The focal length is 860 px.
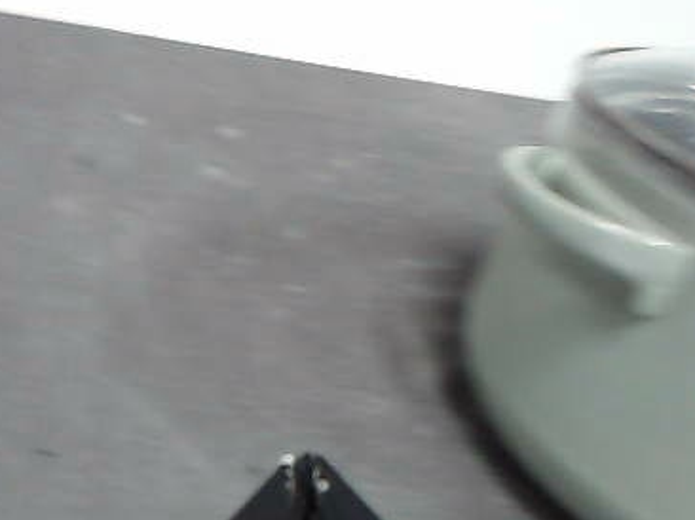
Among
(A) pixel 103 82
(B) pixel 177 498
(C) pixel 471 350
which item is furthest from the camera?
(A) pixel 103 82

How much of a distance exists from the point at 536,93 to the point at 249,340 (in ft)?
1.760

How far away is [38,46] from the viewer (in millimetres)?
643

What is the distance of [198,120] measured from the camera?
587 mm

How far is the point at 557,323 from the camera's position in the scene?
29.9 cm

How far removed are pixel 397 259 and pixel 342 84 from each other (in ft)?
0.983

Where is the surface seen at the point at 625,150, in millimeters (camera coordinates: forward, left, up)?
(281, -88, 34)

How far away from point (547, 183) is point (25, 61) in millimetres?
437

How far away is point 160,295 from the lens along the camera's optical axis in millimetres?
389

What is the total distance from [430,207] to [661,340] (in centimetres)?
29.5

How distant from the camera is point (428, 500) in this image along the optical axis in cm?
31.6

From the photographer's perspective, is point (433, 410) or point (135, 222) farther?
point (135, 222)

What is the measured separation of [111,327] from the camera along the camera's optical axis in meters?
0.359

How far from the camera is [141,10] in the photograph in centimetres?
71.1

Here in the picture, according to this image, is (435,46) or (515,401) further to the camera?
(435,46)

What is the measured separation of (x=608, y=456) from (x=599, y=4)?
1.972 feet

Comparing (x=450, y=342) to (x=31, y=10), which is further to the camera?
(x=31, y=10)

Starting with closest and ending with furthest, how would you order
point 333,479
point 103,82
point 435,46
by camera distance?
1. point 333,479
2. point 103,82
3. point 435,46

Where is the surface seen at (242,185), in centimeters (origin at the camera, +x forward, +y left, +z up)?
(51.5, 6.3, 4.5)

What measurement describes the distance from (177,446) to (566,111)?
185 mm

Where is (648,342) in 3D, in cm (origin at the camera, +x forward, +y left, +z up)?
(27.2, -9.3, -2.6)

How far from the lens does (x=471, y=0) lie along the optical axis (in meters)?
0.769

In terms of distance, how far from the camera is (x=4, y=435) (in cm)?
28.9
